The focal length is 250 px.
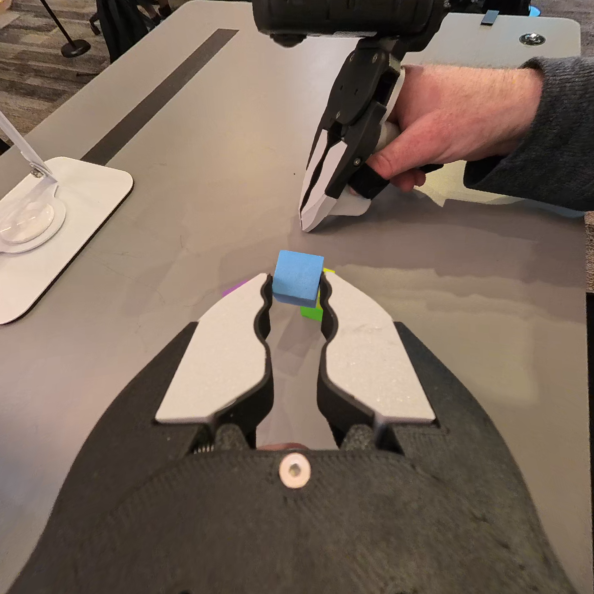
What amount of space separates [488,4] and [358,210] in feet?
7.737

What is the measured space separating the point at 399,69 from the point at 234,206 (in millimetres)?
200

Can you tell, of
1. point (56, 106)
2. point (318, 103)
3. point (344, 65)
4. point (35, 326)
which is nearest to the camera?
point (344, 65)

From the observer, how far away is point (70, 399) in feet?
0.727

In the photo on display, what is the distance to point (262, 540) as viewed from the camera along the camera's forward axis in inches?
1.61

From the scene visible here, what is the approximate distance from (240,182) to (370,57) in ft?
0.615

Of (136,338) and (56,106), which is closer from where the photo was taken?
(136,338)

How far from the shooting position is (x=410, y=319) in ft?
0.742

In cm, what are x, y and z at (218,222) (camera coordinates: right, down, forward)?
(-9.2, -8.7, 29.2)

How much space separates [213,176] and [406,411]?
13.74 inches

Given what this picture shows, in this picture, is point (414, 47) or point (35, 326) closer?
point (414, 47)

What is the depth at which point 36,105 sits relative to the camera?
1858 mm

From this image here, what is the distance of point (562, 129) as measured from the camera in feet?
0.590

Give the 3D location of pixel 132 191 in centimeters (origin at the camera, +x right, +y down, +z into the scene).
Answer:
(-21.6, -13.9, 32.6)

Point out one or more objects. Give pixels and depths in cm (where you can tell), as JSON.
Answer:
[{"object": "green cube", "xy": [311, 313]}, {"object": "dark grey sleeve", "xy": [553, 134], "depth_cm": 18.2}, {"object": "yellow cube", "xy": [328, 271]}, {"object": "grey table", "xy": [199, 134], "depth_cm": 36.3}, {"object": "blue cube", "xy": [297, 277], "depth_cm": 13.5}, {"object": "purple cube", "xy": [234, 287]}]

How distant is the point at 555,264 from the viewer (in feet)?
0.774

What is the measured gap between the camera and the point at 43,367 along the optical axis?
23.6cm

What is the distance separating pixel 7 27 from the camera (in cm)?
253.7
